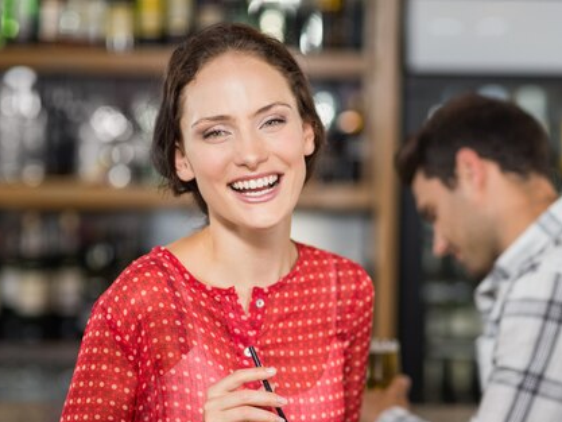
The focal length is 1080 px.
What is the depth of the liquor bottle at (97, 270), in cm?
390.4
